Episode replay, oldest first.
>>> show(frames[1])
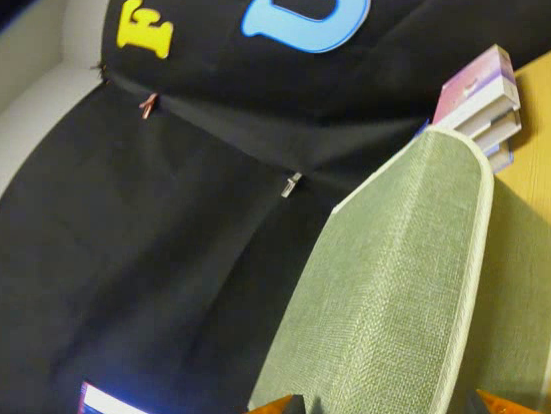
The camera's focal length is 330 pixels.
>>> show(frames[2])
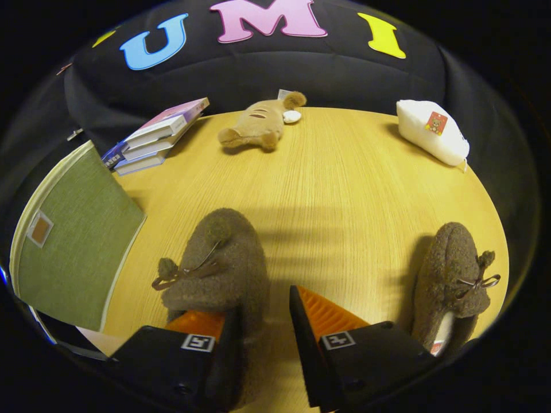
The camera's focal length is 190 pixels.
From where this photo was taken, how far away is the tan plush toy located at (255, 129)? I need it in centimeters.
around 31.9 centimetres
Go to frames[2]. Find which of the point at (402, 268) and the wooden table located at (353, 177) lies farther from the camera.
the wooden table located at (353, 177)
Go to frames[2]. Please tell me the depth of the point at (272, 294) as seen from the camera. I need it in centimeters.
around 16.5 centimetres
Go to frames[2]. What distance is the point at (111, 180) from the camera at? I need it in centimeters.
around 18.6 centimetres
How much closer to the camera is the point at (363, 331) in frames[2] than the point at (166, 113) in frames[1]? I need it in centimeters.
113.6 centimetres
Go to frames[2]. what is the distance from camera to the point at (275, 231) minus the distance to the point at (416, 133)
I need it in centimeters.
around -5.7 centimetres
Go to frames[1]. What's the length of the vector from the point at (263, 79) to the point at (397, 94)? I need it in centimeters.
around 39.6 centimetres
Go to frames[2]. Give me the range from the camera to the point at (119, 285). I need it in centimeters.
around 17.5 centimetres
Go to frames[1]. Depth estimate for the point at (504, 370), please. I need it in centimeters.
around 14.5 centimetres
